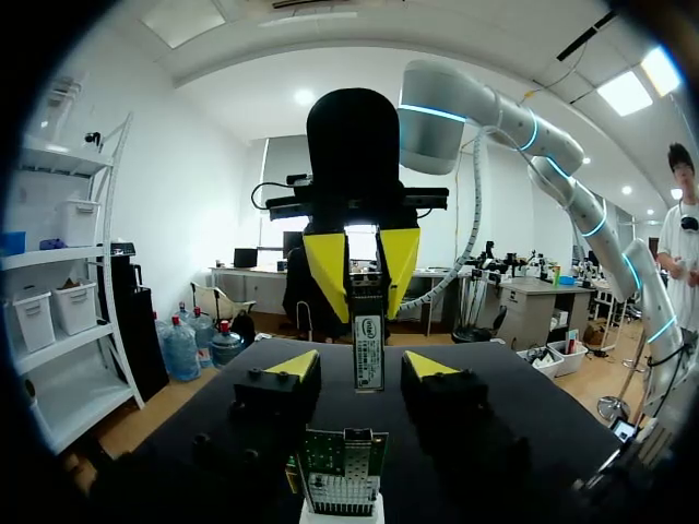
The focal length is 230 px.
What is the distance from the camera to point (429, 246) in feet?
9.351

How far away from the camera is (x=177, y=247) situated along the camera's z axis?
1729mm

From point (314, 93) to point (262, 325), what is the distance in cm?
276.8

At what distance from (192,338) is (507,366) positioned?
1.822 m

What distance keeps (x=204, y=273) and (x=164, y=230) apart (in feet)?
2.649

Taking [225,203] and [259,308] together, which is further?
[259,308]

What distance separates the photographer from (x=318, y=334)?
1.825 m

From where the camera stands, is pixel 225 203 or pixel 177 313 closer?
pixel 177 313

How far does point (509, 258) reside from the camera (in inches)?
70.58

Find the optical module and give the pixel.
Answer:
(370, 342)

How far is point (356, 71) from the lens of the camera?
1480 mm

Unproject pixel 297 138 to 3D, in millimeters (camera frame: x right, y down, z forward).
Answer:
(-905, -1860, 2857)

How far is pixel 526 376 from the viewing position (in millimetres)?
359

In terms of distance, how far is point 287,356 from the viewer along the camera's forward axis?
0.485 m

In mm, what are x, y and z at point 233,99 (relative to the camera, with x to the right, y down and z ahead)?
(-1356, -1783, 1681)

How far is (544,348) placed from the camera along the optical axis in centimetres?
141.2

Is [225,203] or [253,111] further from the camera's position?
[225,203]

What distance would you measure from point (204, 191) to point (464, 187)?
3284mm
